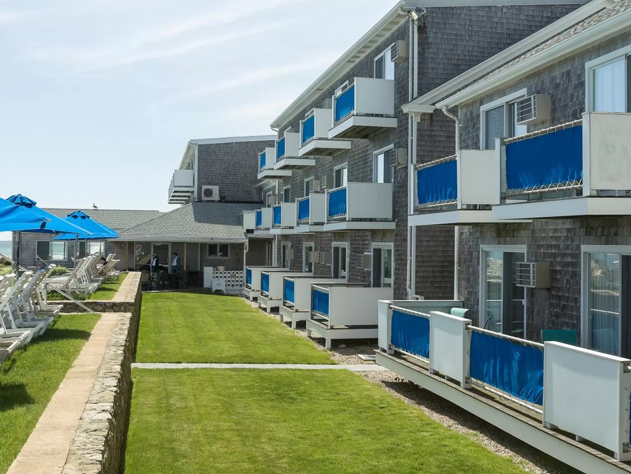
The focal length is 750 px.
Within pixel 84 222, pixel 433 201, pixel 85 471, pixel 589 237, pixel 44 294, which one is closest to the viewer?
pixel 85 471

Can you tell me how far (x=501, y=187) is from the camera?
10.9 meters

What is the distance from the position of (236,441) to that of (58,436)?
3.07 m

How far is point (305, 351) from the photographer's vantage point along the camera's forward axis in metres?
17.4

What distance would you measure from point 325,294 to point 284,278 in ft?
17.2

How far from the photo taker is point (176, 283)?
39843 millimetres

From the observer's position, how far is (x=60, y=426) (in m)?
7.06

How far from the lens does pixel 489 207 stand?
13.0 metres

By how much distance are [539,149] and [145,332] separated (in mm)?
13355

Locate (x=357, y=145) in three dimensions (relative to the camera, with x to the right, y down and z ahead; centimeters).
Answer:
(129, -281, 2293)

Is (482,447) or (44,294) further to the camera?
(44,294)

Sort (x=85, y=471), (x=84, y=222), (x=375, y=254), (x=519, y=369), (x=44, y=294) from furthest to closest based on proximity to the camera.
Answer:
(x=84, y=222), (x=375, y=254), (x=44, y=294), (x=519, y=369), (x=85, y=471)

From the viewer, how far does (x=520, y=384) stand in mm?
8774

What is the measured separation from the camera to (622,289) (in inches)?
393

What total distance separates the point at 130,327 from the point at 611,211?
10.2 m

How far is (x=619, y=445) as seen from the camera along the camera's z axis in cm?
661

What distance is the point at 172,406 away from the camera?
11.2 m

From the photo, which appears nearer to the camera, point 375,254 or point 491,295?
point 491,295

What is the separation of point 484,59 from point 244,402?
11595 millimetres

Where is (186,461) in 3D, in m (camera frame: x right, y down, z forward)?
(-1.45, 2.52, 8.50)

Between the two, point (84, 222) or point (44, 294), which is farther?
point (84, 222)

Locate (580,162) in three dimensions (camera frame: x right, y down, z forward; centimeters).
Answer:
(318, -89, 890)

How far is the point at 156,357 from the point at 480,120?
8.29 metres
